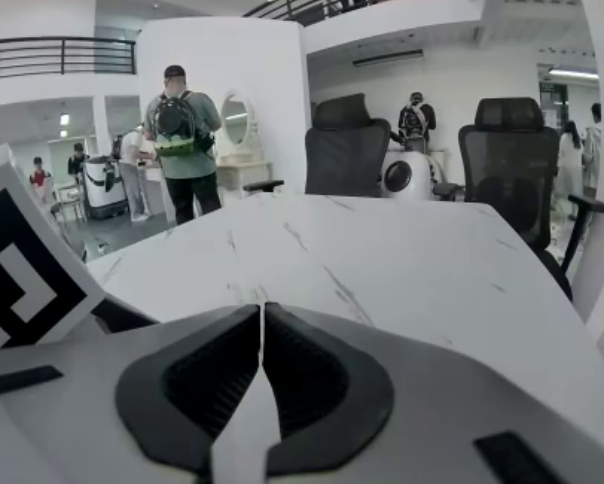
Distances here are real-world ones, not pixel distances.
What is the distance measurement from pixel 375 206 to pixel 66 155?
6.029 meters

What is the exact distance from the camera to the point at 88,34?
2015 millimetres

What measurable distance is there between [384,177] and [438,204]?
76.3cm

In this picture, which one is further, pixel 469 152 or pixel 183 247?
pixel 469 152

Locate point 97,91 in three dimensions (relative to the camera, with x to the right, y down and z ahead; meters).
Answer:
(-3.824, -2.705, 2.561)

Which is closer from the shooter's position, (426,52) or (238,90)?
(238,90)

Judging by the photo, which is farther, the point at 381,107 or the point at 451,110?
the point at 381,107

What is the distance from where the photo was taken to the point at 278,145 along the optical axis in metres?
1.988

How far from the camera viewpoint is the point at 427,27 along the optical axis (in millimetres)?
1853

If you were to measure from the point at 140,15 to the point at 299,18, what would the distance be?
14.746 ft

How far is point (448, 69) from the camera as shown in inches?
104.04

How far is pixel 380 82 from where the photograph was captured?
322.2 cm

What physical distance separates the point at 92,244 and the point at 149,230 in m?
0.740

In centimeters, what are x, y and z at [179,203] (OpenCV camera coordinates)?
(-100.8, -29.4, 166.7)

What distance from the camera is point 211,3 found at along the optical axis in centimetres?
351.0

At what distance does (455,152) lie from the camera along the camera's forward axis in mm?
3153

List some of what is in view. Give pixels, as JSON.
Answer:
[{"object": "backpack", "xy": [174, 121]}]

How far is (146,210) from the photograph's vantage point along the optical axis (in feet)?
9.754
